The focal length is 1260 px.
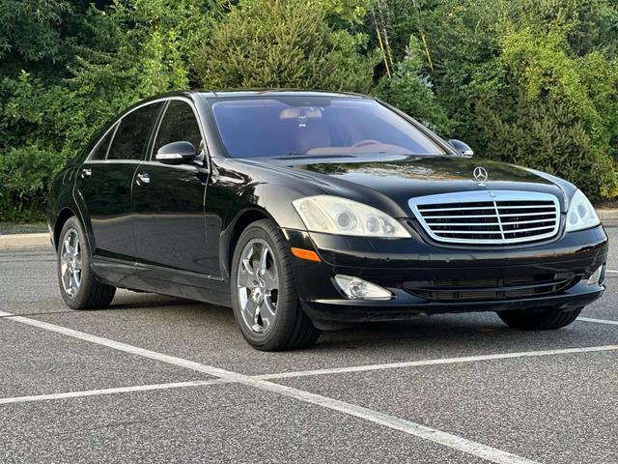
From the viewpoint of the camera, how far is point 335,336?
8.02m

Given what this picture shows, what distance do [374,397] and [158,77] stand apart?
55.9 feet

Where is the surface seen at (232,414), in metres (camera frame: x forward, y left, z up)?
(5.61, 0.34, -0.81)

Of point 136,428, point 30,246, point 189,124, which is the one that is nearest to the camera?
point 136,428

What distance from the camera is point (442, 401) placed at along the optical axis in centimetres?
582

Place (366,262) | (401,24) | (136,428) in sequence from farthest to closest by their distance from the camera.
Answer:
1. (401,24)
2. (366,262)
3. (136,428)

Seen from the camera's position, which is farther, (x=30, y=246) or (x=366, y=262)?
(x=30, y=246)

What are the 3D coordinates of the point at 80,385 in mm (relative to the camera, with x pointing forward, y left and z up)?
(6422, 1168, -783)

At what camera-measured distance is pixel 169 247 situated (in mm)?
8391

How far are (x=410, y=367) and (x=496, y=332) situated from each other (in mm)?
1566

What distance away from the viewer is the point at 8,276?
12812 mm

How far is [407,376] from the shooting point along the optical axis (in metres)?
6.51

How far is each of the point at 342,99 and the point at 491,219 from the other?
2.24 meters

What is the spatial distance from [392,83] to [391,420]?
20849mm

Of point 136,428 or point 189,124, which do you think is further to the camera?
point 189,124

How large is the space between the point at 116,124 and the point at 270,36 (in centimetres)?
1286

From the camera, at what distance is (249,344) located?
7617mm

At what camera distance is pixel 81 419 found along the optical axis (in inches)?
220

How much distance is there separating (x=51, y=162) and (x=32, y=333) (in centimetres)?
1363

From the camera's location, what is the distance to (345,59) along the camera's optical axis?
2391cm

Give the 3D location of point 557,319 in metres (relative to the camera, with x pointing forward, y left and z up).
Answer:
(8.05, -1.60, -0.56)

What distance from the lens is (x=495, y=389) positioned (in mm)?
6121

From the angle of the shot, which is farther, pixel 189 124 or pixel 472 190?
pixel 189 124
